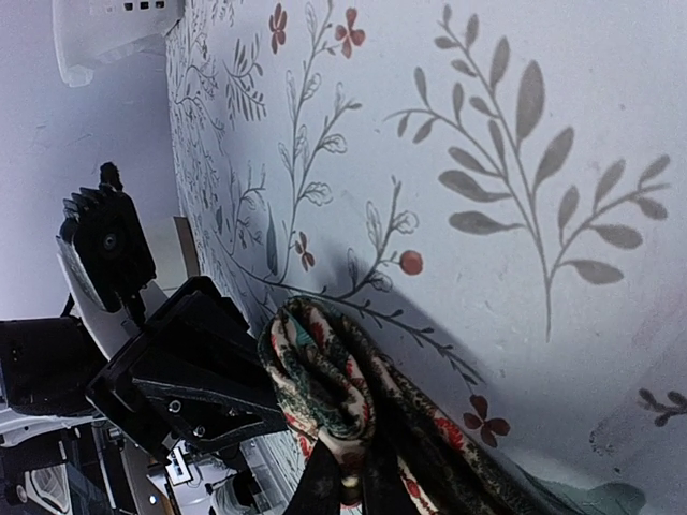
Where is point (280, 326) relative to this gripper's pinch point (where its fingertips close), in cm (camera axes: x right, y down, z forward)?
(-1.9, -3.2, 0.6)

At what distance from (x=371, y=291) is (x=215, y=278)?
11.08 inches

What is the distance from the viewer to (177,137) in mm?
395

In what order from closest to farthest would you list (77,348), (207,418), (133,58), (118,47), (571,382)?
(571,382) < (207,418) < (77,348) < (118,47) < (133,58)

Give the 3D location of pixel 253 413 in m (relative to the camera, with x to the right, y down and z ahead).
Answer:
(-0.042, 0.072, 0.153)

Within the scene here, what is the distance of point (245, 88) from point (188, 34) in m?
0.16

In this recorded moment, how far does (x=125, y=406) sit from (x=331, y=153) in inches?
5.97

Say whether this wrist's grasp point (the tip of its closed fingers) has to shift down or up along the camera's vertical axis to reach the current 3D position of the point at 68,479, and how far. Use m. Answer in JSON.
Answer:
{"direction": "down", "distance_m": 2.983}

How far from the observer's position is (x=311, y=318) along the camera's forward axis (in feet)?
0.33

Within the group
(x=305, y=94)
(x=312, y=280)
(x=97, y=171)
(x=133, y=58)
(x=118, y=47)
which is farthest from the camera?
(x=97, y=171)

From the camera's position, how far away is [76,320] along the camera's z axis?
201 millimetres

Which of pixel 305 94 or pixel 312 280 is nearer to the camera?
pixel 305 94

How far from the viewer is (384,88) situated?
71mm

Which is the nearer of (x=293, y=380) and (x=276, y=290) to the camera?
(x=293, y=380)

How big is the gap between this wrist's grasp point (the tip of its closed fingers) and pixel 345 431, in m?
0.03

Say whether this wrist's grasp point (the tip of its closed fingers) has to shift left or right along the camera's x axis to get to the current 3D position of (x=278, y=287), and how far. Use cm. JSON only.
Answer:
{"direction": "left", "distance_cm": 3.2}

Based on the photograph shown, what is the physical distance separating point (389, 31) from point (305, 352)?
7.8 centimetres

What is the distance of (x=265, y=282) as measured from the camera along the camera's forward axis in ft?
0.60

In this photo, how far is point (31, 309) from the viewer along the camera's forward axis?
1.595 feet

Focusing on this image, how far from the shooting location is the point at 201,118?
0.24m

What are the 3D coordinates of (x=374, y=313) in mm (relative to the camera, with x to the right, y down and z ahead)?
(8, 16, 98)

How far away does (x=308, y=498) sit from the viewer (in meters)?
0.06

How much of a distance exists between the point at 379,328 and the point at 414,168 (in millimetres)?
46

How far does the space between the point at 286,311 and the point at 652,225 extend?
0.09 meters

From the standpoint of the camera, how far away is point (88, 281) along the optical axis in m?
0.13

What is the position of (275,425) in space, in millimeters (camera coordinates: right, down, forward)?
(-30, 73, 144)

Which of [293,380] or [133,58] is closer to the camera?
[293,380]
